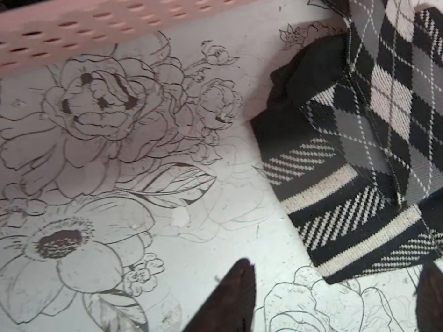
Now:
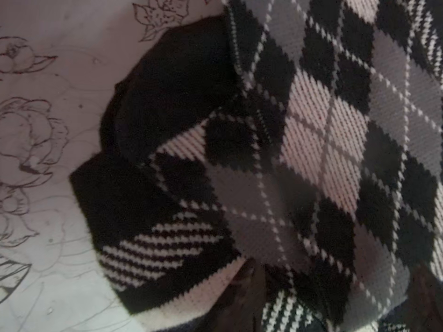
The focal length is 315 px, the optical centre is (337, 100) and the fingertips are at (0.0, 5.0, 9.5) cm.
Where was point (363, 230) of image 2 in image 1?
[413, 148]
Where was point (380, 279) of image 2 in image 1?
[424, 173]
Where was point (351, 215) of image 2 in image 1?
[406, 140]
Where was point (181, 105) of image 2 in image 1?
[322, 77]
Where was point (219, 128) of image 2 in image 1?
[339, 90]
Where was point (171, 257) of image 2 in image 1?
[308, 163]
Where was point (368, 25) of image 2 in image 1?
[409, 43]
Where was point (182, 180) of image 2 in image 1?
[321, 116]
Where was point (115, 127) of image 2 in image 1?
[287, 88]
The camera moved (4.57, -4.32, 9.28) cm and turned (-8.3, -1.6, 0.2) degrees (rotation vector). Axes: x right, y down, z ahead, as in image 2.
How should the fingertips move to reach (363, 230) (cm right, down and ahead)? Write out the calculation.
Match in image 1: (413, 148)
Lens distortion: small
With the camera's turn undone = (413, 148) rotated by (8.3, 1.6, -0.2) degrees = (422, 102)
Shift in y = 102 - 230 = -128 px
Pixels from centre = 102 - 100 = 2 px
Depth = (focal length * move down - pixels from centre * move ahead) / shift = (315 * (-4.32) - 2 * 9.28) / (-128) = (-1360.8 - 18.56) / (-128) = -1379.36 / (-128) = 10.8 cm
Right of the camera ≈ 0.9 cm
Down from the camera ≈ 4.2 cm
Offset = (right, down, depth) - fingertips = (0.9, 4.2, 10.8) - (0.0, 5.0, 9.5) = (0.9, -0.8, 1.3) cm
Between the fingers? no
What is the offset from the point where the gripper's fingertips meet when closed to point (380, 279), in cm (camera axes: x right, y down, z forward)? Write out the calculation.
Match in image 1: (424, 173)
Lens distortion: small
With the camera's turn undone = (424, 173) rotated by (8.3, 1.6, -0.2) degrees = (432, 126)
Shift in y = 126 - 279 = -153 px
Pixels from centre = 126 - 100 = 26 px
Depth = (focal length * move down - pixels from centre * move ahead) / shift = (315 * (-4.32) - 26 * 9.28) / (-153) = (-1360.8 - 241.28) / (-153) = -1602.08 / (-153) = 10.5 cm
Right of the camera ≈ 1.4 cm
Down from the camera ≈ 5.6 cm
Offset = (right, down, depth) - fingertips = (1.4, 5.6, 10.5) - (0.0, 5.0, 9.5) = (1.4, 0.6, 1.0) cm
Between the fingers? maybe
